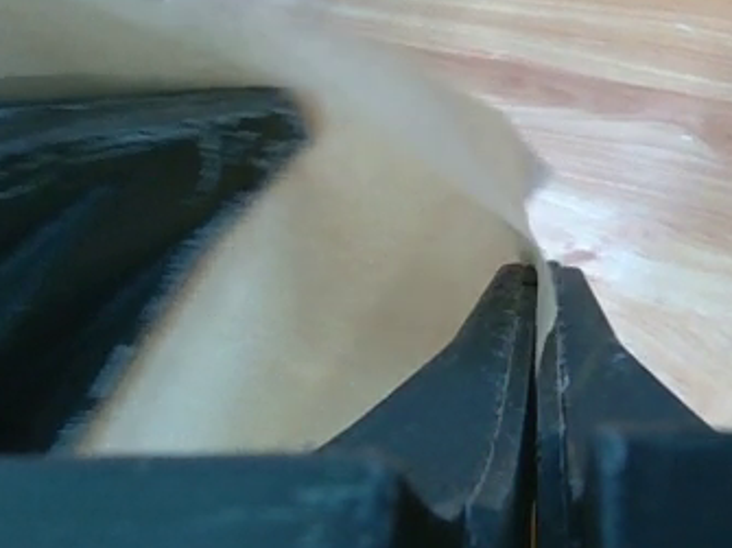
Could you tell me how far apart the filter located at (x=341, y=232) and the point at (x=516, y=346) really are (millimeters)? ~72mm.
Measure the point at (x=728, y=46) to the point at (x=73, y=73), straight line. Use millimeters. ~242mm.
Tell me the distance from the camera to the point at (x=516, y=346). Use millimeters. ~106mm.
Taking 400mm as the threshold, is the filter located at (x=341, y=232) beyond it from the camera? No.
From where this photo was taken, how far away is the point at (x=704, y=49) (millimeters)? ~316mm.
